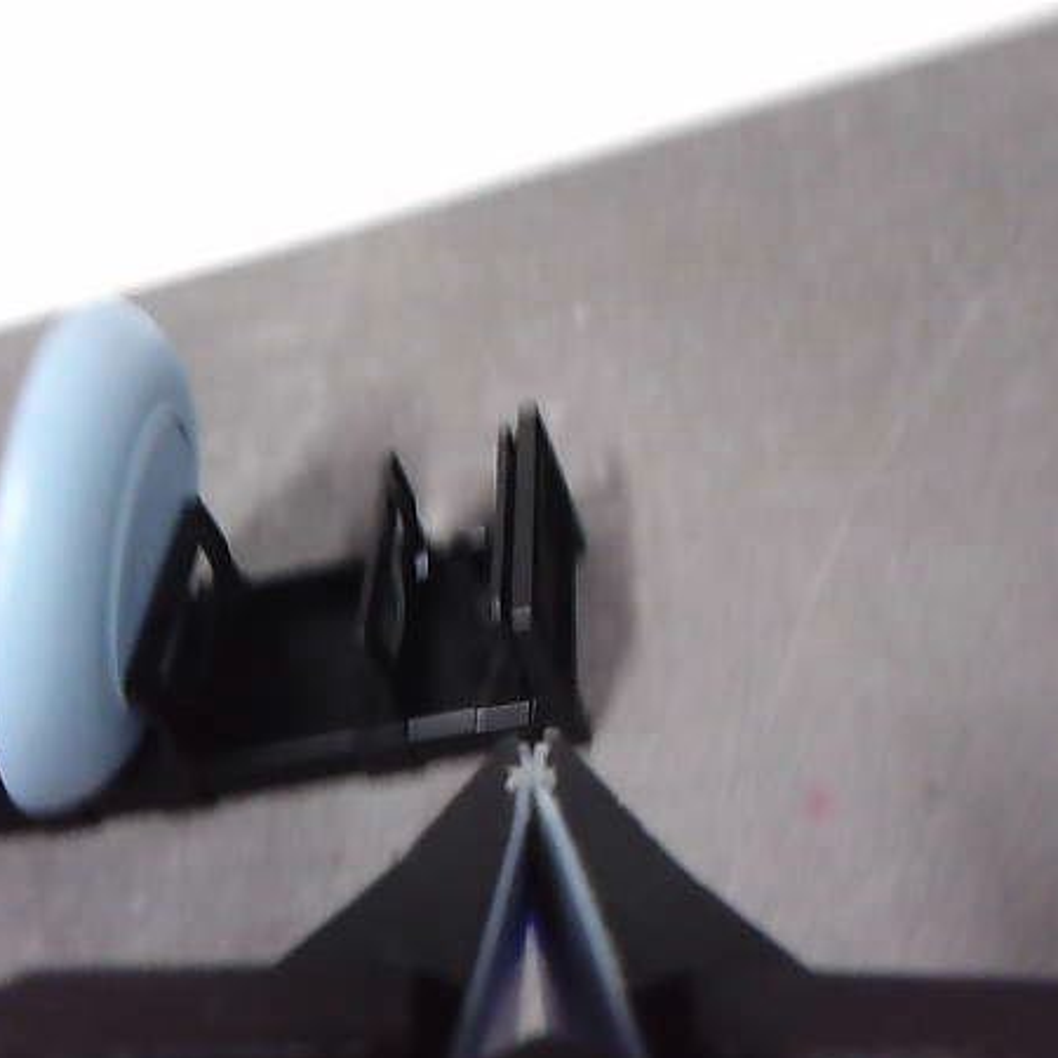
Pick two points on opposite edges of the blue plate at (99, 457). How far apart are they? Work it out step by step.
Actual span ≈ 18.6 cm
Opposite edges: (23, 809), (137, 309)
Span in the image = √((137 − 23)² + (809 − 309)²) = 513 px
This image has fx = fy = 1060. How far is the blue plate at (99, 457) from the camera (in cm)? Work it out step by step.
Distance from the camera = focal length × actual span / span in the image = 1060 × 18.6 / 513 = 38.4 cm
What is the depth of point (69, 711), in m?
0.36
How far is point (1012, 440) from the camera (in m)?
0.46
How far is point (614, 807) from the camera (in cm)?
10.6
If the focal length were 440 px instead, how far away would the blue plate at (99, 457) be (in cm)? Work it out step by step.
Distance from the camera = focal length × actual span / span in the image = 440 × 18.6 / 513 = 16.0 cm
